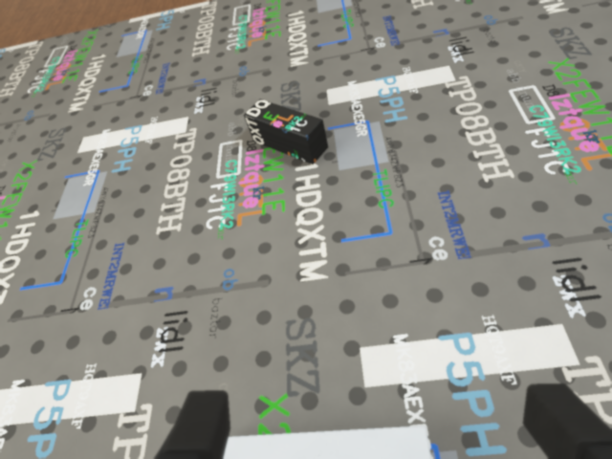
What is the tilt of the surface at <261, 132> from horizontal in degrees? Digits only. 90
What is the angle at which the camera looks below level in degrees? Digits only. 53
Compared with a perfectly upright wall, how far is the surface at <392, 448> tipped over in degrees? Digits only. 90
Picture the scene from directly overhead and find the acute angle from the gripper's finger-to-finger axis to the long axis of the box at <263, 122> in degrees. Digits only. 37
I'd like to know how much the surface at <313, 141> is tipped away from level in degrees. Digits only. 90
